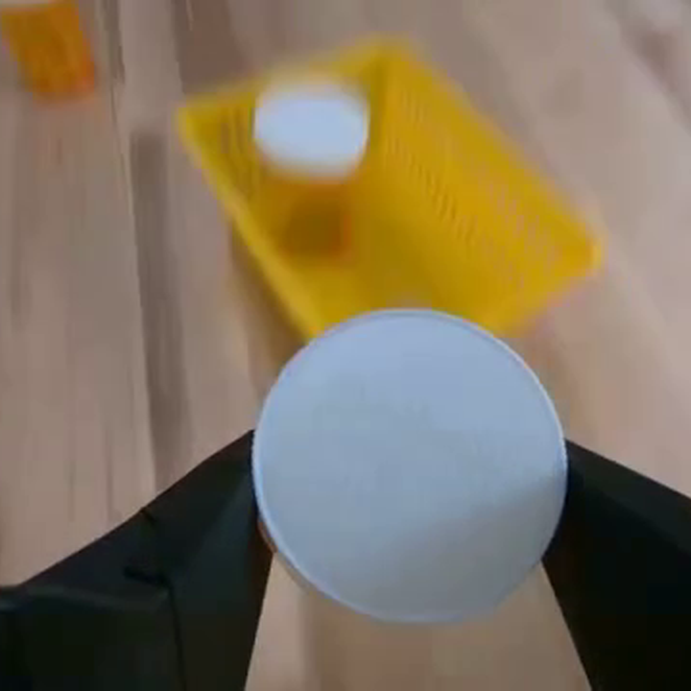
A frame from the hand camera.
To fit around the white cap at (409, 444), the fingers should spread 4.3 cm.
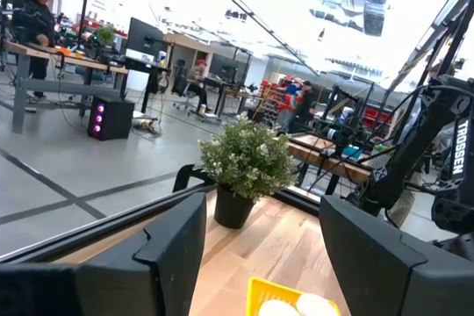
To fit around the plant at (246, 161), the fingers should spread 15.3 cm.
